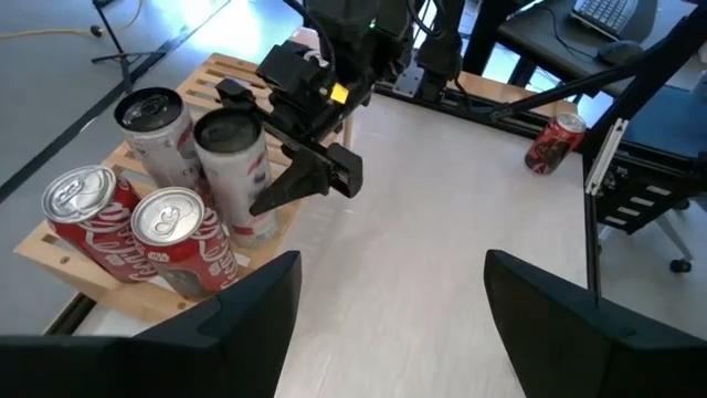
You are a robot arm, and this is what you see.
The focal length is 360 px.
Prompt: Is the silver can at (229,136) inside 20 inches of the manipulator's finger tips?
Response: yes

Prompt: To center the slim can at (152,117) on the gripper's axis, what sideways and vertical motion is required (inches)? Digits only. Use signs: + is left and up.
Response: 7.1, 0.8

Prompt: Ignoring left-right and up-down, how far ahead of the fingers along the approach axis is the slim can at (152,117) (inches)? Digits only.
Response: 8.0

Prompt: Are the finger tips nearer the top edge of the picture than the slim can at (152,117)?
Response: no

